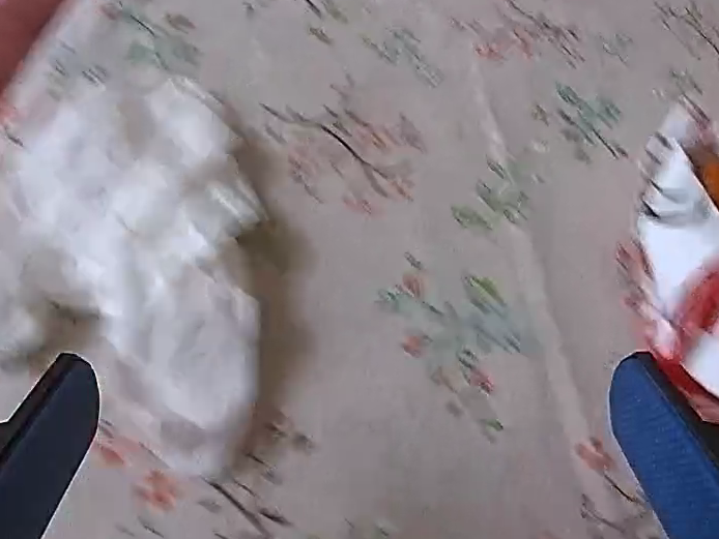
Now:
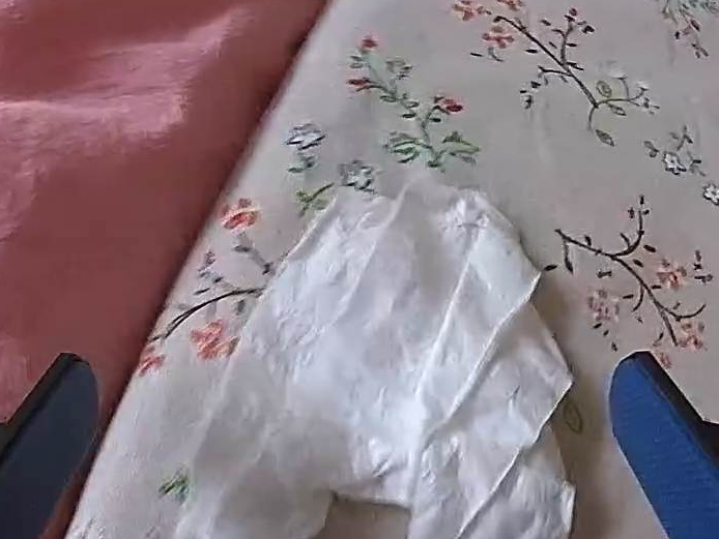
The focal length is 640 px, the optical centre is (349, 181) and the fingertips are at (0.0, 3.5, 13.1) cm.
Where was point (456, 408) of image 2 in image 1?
[144, 228]
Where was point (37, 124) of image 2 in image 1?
out of view
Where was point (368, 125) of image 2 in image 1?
[110, 40]
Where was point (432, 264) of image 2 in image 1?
[139, 129]
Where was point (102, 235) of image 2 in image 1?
out of view
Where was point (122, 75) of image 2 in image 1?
out of view
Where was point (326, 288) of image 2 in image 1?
[60, 154]
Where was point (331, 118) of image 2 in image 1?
[81, 38]
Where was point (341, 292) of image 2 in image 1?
[71, 156]
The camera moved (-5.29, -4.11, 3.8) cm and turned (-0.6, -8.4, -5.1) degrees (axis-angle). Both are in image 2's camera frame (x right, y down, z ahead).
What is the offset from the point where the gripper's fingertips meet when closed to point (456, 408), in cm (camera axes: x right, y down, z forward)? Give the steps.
In image 1: (144, 228)
Lens distortion: too large to triangulate
Depth ≈ 12.8 cm
Right of the camera ≈ 2.3 cm
Down from the camera ≈ 4.8 cm
From the fingertips = (right, down, depth) - fingertips = (2.3, 4.8, 12.8) - (0.0, 3.5, 13.1) = (2.3, 1.3, -0.3) cm
Would the fingertips close on that exact spot? maybe
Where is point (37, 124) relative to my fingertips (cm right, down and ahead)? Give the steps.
In image 1: out of view, so can't triangulate
Depth ≈ 14.3 cm
Right of the camera ≈ -7.6 cm
Down from the camera ≈ -1.4 cm
From the fingertips = (right, down, depth) - fingertips = (-7.6, -1.4, 14.3) - (0.0, 3.5, 13.1) = (-7.6, -4.9, 1.2) cm
Would the fingertips close on that exact spot? no
